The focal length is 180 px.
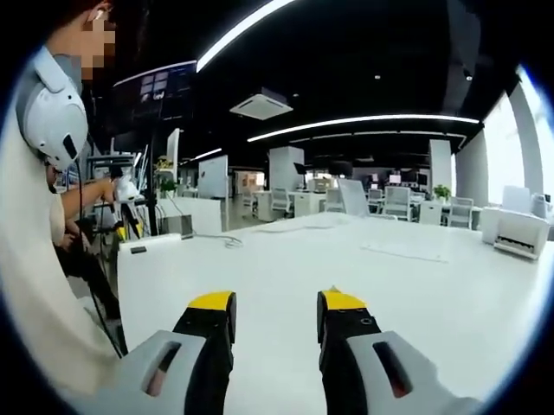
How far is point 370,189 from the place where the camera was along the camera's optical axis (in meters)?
4.731

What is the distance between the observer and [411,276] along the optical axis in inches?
11.38

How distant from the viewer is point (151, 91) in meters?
0.624

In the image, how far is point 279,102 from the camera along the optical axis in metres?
2.885

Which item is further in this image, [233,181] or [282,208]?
[233,181]

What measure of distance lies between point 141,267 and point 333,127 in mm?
4981

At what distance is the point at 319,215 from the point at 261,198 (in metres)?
3.497

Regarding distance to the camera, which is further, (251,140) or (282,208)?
(251,140)

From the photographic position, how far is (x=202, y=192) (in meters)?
2.851

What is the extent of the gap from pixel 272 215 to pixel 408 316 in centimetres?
422.9

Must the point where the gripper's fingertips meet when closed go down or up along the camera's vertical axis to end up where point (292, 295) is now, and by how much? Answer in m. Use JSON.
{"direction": "down", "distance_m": 0.085}

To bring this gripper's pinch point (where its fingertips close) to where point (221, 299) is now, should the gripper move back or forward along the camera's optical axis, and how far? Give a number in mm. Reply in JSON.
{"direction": "back", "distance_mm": 35}

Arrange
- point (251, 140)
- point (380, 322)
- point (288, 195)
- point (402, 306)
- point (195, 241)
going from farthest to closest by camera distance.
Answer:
1. point (251, 140)
2. point (288, 195)
3. point (195, 241)
4. point (402, 306)
5. point (380, 322)

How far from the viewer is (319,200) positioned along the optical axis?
388.0 centimetres

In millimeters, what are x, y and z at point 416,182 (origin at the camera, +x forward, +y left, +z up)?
(4075, -4036, 781)

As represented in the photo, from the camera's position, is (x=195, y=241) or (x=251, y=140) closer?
(x=195, y=241)

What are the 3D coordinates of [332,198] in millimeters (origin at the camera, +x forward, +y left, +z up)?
(3567, -1136, 233)

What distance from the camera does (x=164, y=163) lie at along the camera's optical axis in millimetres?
2917

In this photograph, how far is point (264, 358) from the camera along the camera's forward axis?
144 mm

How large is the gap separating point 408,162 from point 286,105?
3789mm

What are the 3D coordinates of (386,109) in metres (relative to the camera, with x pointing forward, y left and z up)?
(2.870, -2.294, 2.104)

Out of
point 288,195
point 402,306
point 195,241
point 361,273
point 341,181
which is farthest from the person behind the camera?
point 288,195

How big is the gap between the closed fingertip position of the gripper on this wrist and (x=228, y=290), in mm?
200

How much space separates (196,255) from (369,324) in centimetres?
44.6

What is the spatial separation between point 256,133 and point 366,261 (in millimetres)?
4744

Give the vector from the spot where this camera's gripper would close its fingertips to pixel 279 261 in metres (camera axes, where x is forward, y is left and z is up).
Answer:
(0.288, 0.005, -0.066)

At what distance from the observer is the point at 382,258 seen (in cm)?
40.7
